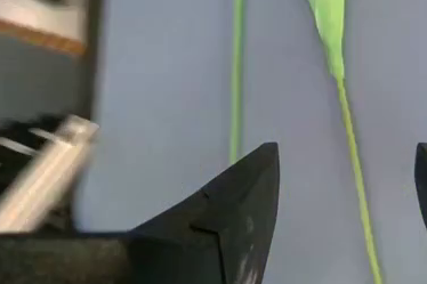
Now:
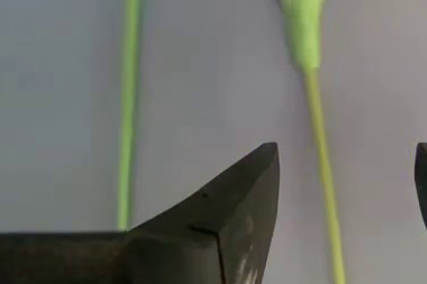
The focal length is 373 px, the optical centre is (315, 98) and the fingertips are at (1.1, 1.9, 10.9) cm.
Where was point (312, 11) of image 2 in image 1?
[337, 42]
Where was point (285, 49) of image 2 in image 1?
[324, 68]
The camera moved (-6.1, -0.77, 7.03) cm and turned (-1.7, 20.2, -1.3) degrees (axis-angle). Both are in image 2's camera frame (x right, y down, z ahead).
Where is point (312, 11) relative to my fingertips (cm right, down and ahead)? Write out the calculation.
In image 1: (337, 42)
Lens distortion: small
Corrected for the turn = (337, 42) rotated by (1.7, -20.2, 1.3) degrees = (203, 27)
Parallax in x = 203 - 312 = -109 px
Pixels from centre = 203 - 315 = -112 px
Depth = (focal length * move right - pixels from centre * move ahead) / parallax = (373 * (-6.1) - (-112) * 7.03) / (-109) = (-2275.3 - (-787.36)) / (-109) = -1487.94 / (-109) = 13.7 cm
Right of the camera = (x - centre x) * depth / focal length = (312 - 315) * 13.7 / 373 = -0.1 cm
Down from the camera = (y - centre y) * depth / focal length = (11 - 98) * 13.7 / 373 = -3.2 cm
From the fingertips = (right, down, depth) - fingertips = (-0.1, -3.2, 13.7) - (1.1, 1.9, 10.9) = (-1.2, -5.1, 2.8) cm
Would closing now pinch that exact spot? no
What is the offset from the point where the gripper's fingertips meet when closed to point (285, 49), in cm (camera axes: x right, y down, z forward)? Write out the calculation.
In image 1: (324, 68)
Lens distortion: small
Corrected for the turn = (324, 68) rotated by (1.7, -20.2, 1.3) degrees = (189, 53)
Parallax in x = 189 - 285 = -96 px
Pixels from centre = 189 - 315 = -126 px
Depth = (focal length * move right - pixels from centre * move ahead) / parallax = (373 * (-6.1) - (-126) * 7.03) / (-96) = (-2275.3 - (-885.78)) / (-96) = -1389.52 / (-96) = 14.5 cm
Right of the camera = (x - centre x) * depth / focal length = (285 - 315) * 14.5 / 373 = -1.2 cm
Down from the camera = (y - centre y) * depth / focal length = (49 - 98) * 14.5 / 373 = -1.9 cm
From the fingertips = (right, down, depth) - fingertips = (-1.2, -1.9, 14.5) - (1.1, 1.9, 10.9) = (-2.3, -3.8, 3.6) cm
Would closing now pinch that exact spot? no
